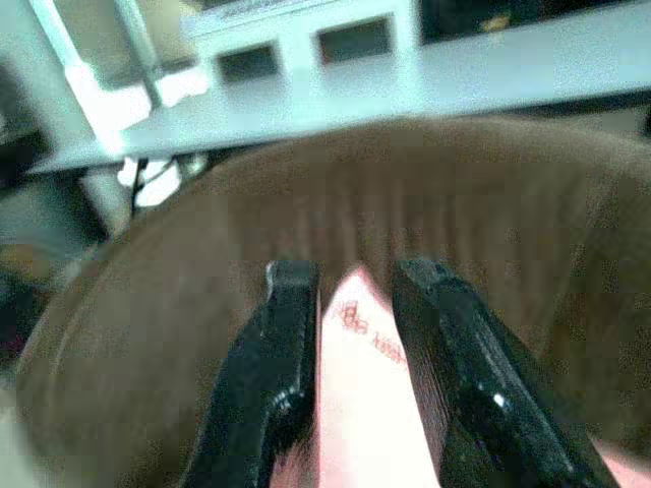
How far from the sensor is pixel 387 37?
1100 mm

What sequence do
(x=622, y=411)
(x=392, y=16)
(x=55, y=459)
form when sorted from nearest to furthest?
(x=622, y=411) < (x=55, y=459) < (x=392, y=16)

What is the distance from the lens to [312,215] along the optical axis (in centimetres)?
53.0

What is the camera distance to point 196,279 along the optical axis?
1.773ft

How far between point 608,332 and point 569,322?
35mm

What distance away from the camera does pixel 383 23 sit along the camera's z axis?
1088mm

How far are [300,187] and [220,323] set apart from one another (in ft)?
0.690

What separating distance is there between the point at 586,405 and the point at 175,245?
1.634 feet

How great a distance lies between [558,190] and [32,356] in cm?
60.9

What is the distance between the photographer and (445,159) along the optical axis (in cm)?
48.0

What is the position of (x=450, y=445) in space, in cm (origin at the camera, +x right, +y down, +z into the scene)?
(1.9, 3.2, 6.5)

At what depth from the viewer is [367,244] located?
50.9 cm

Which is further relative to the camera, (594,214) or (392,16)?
(392,16)

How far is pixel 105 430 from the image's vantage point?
19.16 inches

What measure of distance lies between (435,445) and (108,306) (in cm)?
51.7

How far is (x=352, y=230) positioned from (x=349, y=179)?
0.211 ft

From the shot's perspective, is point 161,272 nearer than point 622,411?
No

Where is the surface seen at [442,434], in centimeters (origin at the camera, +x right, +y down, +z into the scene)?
(1.9, 3.1, 6.7)

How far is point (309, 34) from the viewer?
1162 millimetres

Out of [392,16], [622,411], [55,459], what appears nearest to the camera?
[622,411]

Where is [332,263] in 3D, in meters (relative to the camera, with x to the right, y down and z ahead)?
(0.005, 0.026, 0.524)

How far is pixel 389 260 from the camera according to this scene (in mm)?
502

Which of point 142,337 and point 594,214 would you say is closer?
point 594,214
